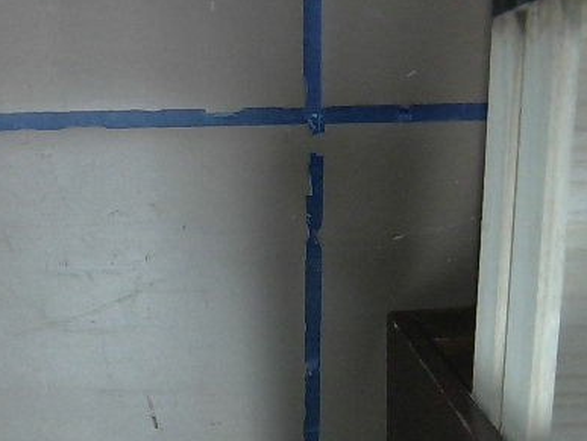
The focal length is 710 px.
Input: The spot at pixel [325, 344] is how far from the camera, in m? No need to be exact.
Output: 0.46m
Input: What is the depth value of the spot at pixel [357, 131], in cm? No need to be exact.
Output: 43cm
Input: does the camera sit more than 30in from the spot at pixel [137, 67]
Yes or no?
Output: No
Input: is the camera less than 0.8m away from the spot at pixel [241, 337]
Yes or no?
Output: Yes
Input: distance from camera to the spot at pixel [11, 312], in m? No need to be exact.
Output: 0.44m
